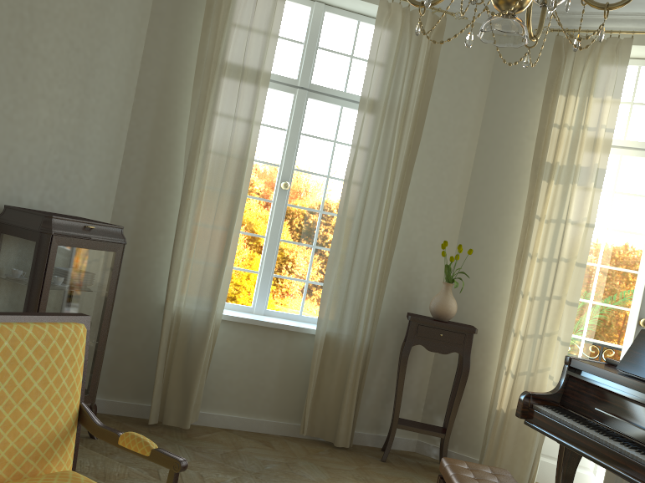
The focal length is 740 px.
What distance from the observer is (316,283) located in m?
6.06

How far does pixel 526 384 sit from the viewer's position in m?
5.48

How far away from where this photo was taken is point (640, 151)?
5.70 metres

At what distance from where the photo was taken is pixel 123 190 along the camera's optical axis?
5327mm

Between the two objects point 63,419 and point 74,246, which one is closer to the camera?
point 63,419

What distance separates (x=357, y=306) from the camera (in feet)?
18.5

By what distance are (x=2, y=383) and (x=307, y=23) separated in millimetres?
4234

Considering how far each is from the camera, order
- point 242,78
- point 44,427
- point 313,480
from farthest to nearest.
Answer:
point 242,78
point 313,480
point 44,427

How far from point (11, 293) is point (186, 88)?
77.9 inches

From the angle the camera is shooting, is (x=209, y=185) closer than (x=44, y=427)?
No

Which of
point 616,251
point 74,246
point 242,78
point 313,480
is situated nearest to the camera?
point 74,246

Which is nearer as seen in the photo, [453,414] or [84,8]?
[84,8]

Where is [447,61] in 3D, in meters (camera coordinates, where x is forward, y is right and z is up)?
(5.92, 0.99, 1.43)

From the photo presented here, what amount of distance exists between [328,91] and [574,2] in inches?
76.4

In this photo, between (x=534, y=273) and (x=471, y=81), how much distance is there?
1642 mm

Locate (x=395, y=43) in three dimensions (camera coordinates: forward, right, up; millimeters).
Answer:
(5604, 546, 1489)

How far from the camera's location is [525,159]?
5815 millimetres

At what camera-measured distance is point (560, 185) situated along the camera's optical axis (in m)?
5.48

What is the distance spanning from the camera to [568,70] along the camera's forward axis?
5541 mm

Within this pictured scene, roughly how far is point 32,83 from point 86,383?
1890 mm

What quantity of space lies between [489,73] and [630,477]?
11.7 ft

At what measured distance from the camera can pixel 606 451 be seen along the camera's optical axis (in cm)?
358

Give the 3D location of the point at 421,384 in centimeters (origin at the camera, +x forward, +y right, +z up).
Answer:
(601, 80, -117)
